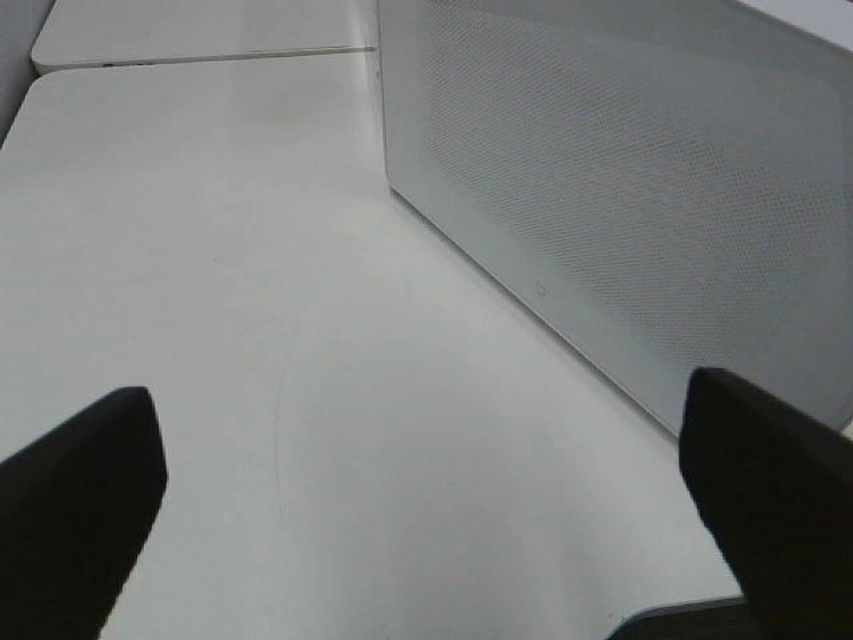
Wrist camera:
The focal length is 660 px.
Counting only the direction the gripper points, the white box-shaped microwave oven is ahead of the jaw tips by 21 cm.
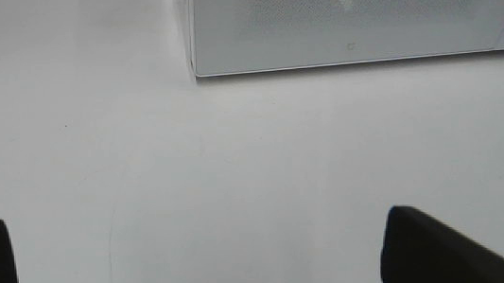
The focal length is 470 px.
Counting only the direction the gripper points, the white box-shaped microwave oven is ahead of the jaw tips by 39 cm.
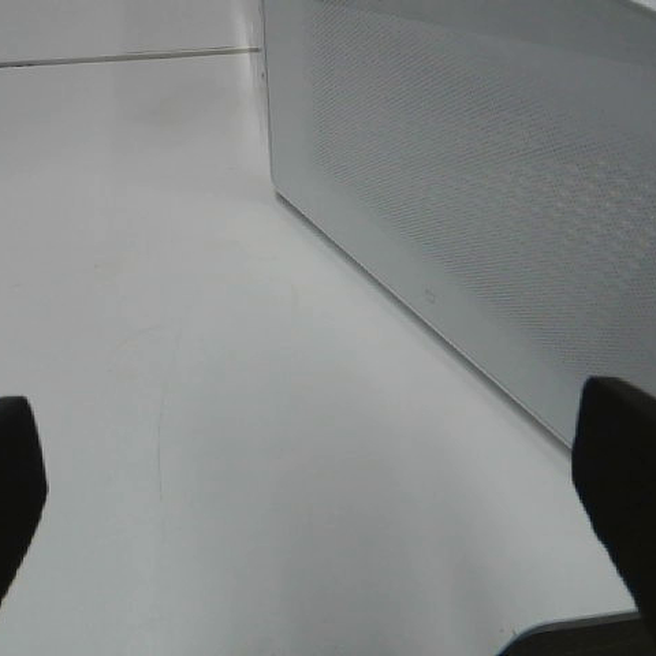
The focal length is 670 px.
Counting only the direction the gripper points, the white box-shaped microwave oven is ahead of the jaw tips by 21 cm.
